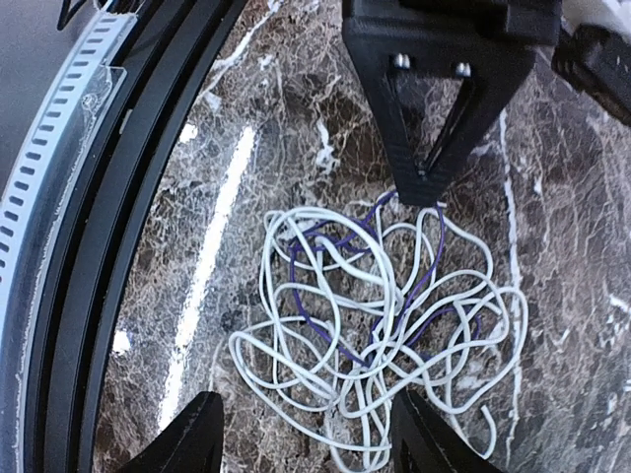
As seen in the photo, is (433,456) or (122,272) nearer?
(433,456)

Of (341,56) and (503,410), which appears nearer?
(503,410)

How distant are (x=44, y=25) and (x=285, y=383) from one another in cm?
34.9

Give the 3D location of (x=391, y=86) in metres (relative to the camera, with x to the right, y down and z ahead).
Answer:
(0.030, -0.052, 0.106)

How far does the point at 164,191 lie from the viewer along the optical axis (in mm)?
173

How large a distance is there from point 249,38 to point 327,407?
22.2cm

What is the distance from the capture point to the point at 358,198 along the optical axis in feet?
0.569

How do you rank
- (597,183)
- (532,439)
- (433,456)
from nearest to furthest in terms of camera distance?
(433,456) < (532,439) < (597,183)

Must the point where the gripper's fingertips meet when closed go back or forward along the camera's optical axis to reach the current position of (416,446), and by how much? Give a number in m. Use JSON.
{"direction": "back", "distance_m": 0.019}

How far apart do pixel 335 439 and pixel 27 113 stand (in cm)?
29.9

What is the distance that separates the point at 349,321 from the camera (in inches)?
6.40

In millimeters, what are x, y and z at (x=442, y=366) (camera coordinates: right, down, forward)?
(71, 67, 159)

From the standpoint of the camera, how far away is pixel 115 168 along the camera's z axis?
0.576 ft

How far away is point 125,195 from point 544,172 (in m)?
0.257

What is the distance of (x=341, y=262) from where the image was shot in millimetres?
167

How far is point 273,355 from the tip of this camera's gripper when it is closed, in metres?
0.067

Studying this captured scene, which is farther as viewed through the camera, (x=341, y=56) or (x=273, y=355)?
(x=341, y=56)

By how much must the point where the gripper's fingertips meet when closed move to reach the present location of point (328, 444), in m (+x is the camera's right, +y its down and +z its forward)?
(0.011, 0.055, 0.058)

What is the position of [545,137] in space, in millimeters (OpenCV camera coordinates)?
(162, -68, 182)

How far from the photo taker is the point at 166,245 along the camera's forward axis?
168mm

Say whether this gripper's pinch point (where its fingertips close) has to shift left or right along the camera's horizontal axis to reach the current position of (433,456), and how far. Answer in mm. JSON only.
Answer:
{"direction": "right", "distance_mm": 29}

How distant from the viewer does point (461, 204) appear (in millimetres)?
173

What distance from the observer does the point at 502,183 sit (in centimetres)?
17.6

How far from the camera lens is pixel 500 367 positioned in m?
0.158

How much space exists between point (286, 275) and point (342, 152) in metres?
0.072

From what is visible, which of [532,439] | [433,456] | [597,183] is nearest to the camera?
[433,456]

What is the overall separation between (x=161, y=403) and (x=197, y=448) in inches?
3.94
